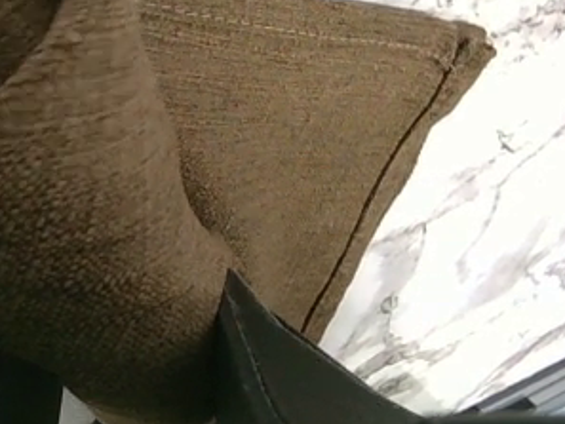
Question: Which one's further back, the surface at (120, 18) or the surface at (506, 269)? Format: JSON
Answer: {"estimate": "surface at (506, 269)"}

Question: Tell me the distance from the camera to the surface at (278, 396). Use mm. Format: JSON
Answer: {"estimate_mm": 85}

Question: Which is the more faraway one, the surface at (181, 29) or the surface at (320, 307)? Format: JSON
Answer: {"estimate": "surface at (320, 307)"}

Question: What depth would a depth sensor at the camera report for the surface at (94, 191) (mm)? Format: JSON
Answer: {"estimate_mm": 90}

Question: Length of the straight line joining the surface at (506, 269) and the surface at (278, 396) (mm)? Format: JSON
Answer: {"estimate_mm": 282}

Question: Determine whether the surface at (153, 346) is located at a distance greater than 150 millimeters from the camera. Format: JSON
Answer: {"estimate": false}

